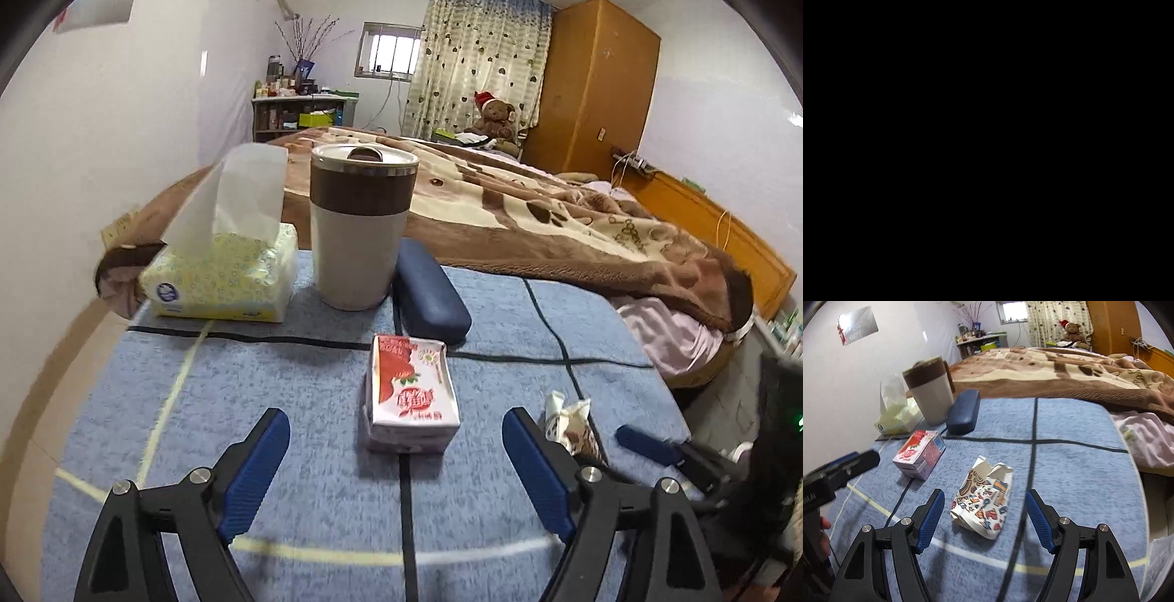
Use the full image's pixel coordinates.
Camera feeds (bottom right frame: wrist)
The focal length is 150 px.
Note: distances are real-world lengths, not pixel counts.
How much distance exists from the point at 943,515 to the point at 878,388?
1.41 metres

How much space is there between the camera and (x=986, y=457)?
0.644ft

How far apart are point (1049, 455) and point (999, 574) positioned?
0.15 m

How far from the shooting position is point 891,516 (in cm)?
15.2

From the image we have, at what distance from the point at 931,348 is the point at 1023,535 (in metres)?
2.06

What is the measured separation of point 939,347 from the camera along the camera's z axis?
1.54 meters

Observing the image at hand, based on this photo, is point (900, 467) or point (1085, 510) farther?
point (900, 467)

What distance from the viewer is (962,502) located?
0.13 m

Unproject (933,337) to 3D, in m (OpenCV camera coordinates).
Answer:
(-0.698, -1.517, 1.387)

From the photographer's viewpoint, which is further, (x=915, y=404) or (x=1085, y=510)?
(x=915, y=404)

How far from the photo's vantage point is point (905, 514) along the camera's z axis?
153mm

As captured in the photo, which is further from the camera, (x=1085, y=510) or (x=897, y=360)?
(x=897, y=360)

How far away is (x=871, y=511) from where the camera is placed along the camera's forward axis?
0.16m

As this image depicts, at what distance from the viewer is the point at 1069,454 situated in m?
0.17

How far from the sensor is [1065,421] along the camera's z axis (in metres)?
0.21

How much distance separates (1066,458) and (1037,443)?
4.5 centimetres

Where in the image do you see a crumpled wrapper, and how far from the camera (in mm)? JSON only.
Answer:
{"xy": [983, 499], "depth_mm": 124}

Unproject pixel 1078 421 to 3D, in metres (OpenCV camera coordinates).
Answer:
(0.150, -0.050, 0.207)
